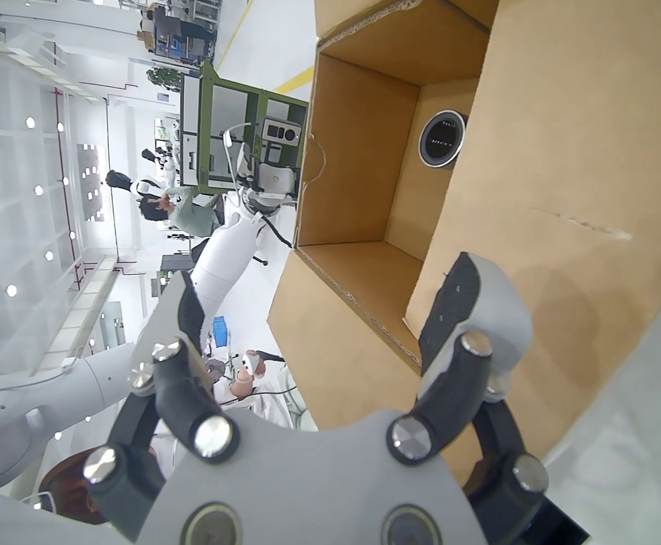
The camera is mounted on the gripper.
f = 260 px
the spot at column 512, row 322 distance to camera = 7.7 cm.
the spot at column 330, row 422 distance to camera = 24.6 cm.
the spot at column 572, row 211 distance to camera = 11.0 cm.
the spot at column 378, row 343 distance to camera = 20.0 cm.
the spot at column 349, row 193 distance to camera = 32.9 cm.
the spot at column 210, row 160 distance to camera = 162.5 cm.
